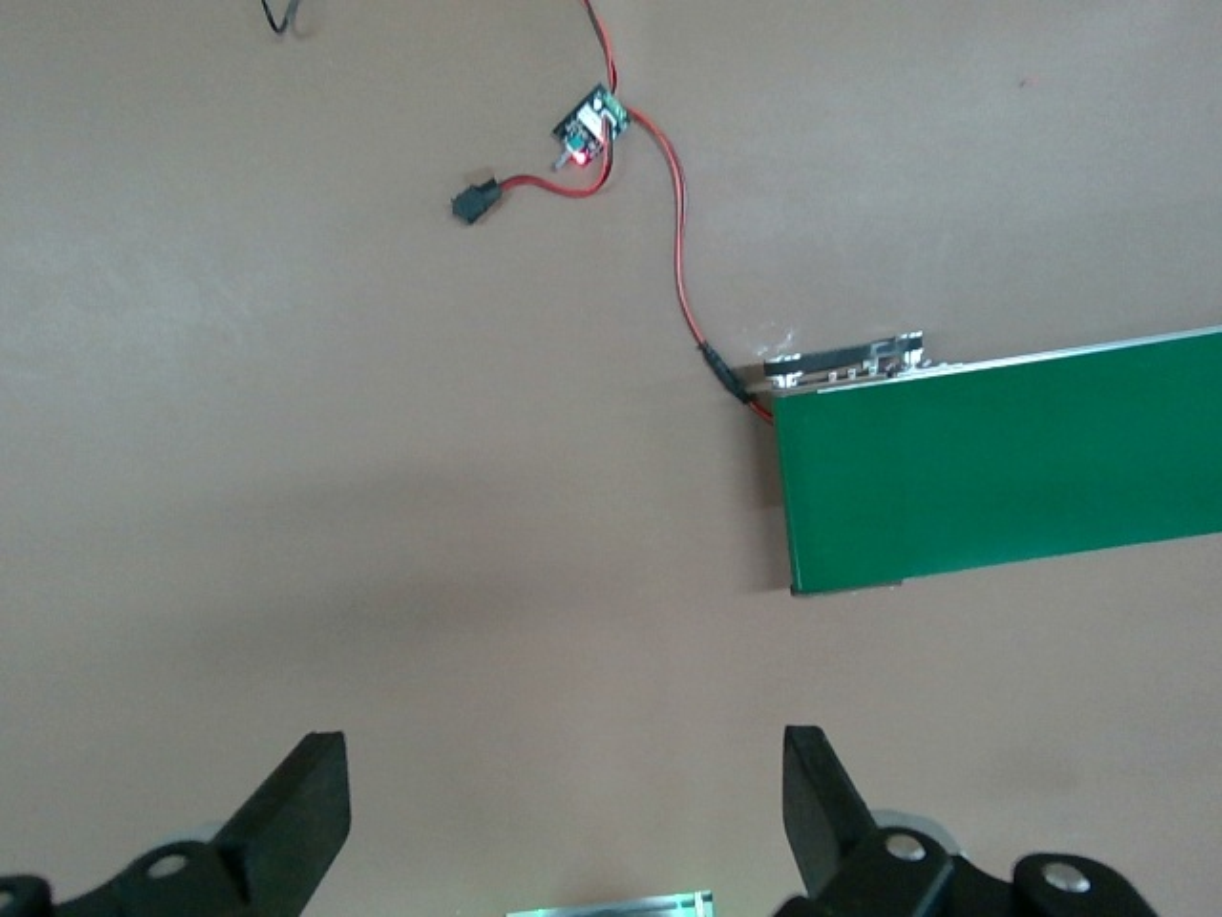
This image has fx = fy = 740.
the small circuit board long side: 60 mm.
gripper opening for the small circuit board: 34 mm.
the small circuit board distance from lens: 541 mm.
